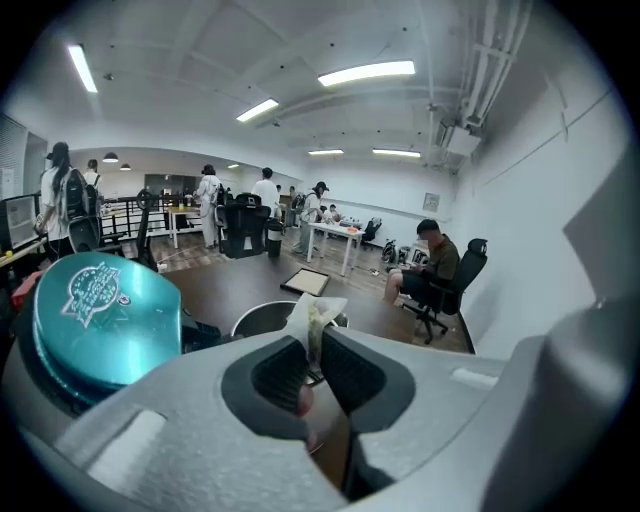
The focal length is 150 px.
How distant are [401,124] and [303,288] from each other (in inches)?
167.63

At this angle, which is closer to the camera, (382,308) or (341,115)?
(382,308)

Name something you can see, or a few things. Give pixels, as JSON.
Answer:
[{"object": "kettle", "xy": [258, 317]}, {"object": "tea bag", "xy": [317, 311]}]

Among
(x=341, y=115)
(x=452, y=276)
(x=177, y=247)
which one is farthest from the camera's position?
(x=341, y=115)

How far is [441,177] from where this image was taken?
3518 mm

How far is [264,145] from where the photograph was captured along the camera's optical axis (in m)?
4.047

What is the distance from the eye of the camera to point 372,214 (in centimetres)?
496.1

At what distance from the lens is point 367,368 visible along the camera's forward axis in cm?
6.3

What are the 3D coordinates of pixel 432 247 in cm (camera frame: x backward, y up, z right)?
(-122.2, 5.4, 110.7)

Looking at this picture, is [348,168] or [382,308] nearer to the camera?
[382,308]

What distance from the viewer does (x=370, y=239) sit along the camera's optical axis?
4.864 metres

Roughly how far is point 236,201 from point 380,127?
389.2cm

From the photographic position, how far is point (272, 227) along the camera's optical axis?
0.799m

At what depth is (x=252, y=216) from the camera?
1579 millimetres

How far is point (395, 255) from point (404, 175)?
2661 millimetres

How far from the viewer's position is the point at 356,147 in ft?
13.948

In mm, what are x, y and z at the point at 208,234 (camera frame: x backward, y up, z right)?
(-2627, 371, -2122)

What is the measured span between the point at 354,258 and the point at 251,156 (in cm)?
415.7
